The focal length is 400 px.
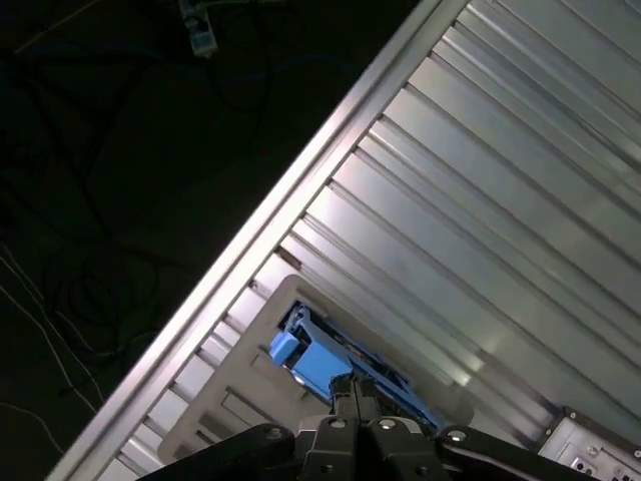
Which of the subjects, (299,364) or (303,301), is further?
(303,301)

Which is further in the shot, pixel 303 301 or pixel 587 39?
pixel 587 39

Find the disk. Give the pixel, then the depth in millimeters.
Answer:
(318,366), 211 millimeters

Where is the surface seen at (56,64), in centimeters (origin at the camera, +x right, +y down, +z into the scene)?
(-78.4, -53.7, 116.3)

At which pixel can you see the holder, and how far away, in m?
(237, 360), 0.358 m

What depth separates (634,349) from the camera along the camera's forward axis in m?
0.38

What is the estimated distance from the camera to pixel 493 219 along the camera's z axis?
0.38 meters

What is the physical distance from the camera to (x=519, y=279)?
377 millimetres

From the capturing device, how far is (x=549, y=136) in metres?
0.38

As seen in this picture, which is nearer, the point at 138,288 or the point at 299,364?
the point at 299,364

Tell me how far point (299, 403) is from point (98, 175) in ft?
3.63

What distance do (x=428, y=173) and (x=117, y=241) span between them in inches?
42.37

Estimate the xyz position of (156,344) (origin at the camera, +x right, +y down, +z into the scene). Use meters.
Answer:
(-0.151, 0.091, 0.363)

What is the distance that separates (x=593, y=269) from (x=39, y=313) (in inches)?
54.26

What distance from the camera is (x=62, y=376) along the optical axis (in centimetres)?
117.9

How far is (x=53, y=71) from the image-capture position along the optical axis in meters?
1.20

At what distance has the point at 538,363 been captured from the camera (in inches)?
14.73

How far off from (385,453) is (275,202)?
0.29 m

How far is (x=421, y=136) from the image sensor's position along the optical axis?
37.8 cm
